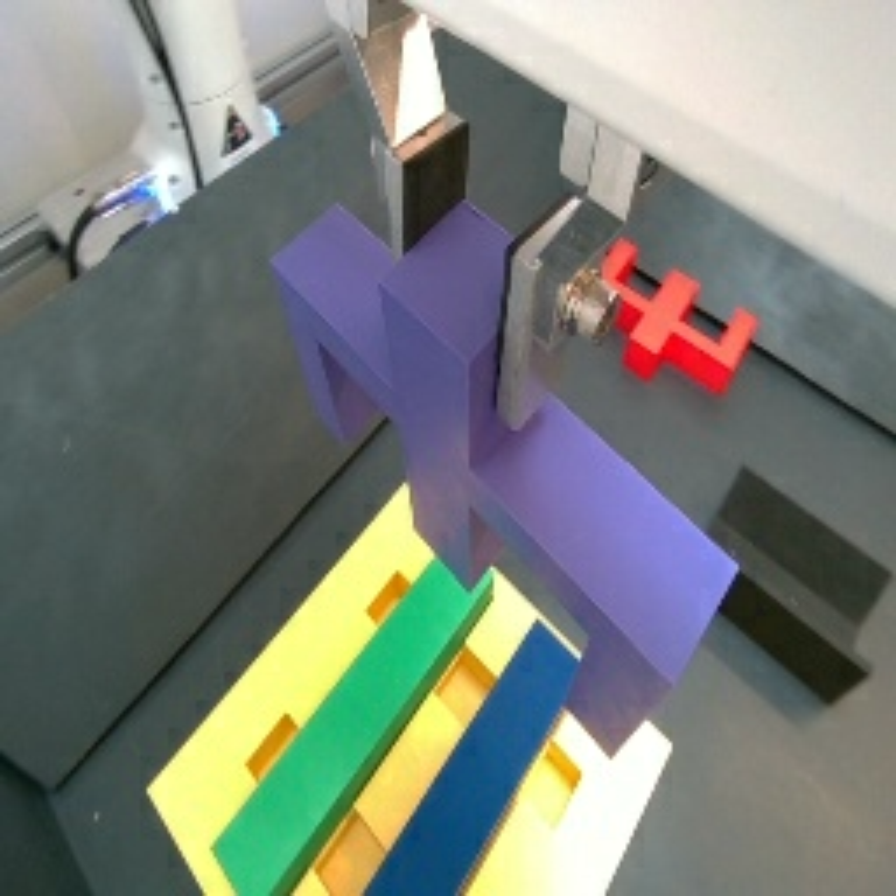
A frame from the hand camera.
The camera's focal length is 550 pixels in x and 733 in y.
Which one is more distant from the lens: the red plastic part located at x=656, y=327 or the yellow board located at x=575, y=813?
the red plastic part
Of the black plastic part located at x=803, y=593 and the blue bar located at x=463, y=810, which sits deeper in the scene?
the black plastic part
